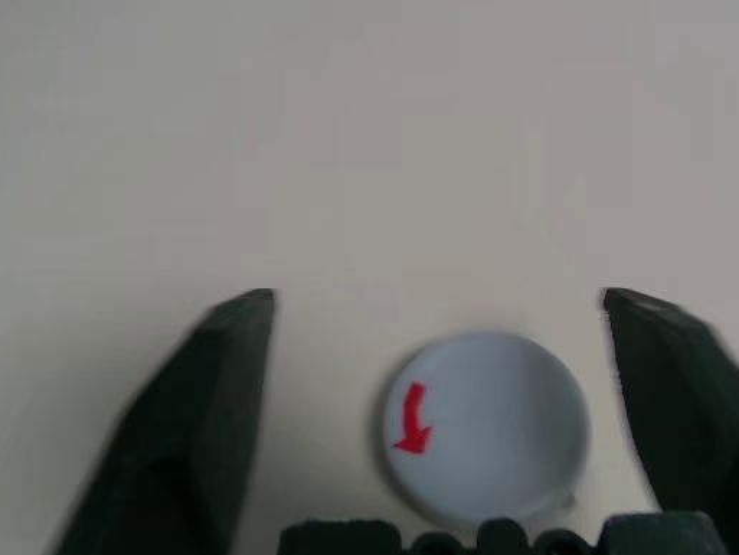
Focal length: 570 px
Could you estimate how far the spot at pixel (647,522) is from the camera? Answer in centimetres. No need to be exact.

6 centimetres

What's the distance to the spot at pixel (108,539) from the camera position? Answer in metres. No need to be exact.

0.07 metres

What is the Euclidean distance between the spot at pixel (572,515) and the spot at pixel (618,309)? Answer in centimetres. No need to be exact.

5 centimetres

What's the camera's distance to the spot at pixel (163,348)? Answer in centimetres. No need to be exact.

17 centimetres

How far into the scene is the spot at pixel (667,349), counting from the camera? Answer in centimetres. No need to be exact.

10 centimetres

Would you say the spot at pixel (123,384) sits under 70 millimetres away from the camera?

no

